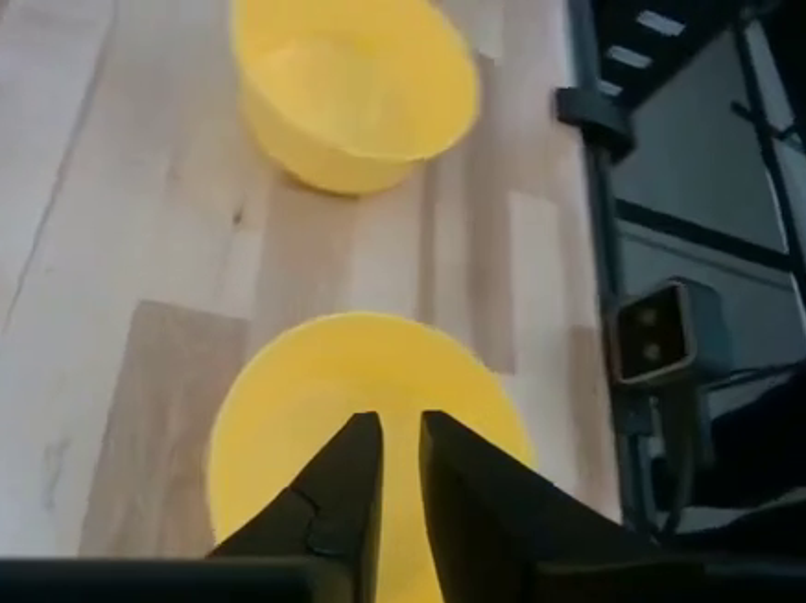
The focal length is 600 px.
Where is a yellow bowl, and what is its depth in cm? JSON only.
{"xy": [356, 65], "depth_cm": 32.1}
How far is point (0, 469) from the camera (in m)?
0.204
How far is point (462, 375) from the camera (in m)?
0.234
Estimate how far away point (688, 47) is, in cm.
59.6
